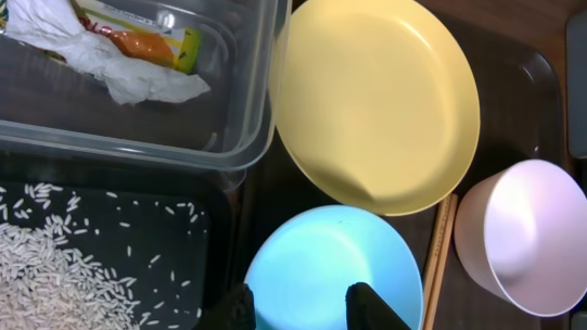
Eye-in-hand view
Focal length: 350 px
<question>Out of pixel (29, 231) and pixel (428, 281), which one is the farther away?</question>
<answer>Pixel (428, 281).</answer>
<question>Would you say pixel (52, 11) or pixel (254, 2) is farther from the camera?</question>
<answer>Pixel (254, 2).</answer>
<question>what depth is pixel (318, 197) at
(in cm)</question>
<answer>26.4 centimetres.</answer>
